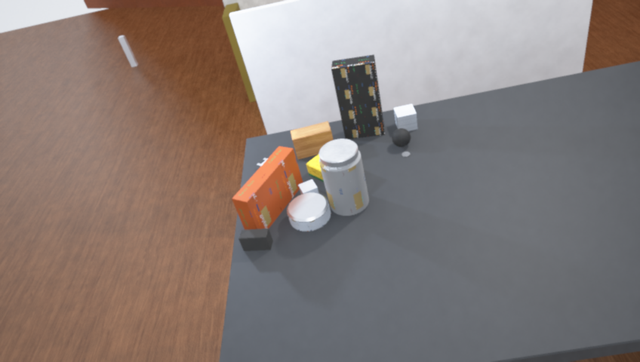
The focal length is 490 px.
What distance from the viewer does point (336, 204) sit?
0.974 metres

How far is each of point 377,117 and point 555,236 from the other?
18.67 inches

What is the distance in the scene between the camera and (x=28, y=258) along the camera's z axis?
89.67 inches

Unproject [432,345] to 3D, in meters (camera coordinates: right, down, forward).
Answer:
(0.168, 0.246, 0.739)

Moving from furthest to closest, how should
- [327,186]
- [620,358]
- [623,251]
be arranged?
[620,358] → [327,186] → [623,251]

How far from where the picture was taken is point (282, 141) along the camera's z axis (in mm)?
1251

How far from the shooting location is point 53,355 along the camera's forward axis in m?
1.810

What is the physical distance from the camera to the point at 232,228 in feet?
7.073

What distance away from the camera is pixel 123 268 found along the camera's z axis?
209.8 cm

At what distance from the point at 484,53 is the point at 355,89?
63.3cm

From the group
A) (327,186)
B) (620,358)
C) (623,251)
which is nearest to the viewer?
(623,251)

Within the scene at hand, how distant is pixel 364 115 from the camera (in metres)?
1.152

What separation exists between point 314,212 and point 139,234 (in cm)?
153.0

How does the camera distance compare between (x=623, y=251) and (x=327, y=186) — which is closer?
(x=623, y=251)

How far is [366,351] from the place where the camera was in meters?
0.753

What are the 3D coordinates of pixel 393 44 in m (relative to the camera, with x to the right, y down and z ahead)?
(0.224, -0.414, 1.503)

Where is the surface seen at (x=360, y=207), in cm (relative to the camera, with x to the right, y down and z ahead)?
(8.0, 5.3, 97.9)

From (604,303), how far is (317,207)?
0.510 m

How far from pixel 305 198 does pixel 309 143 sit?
19.2 centimetres

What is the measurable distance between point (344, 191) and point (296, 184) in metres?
0.164

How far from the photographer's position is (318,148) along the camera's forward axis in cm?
116.4
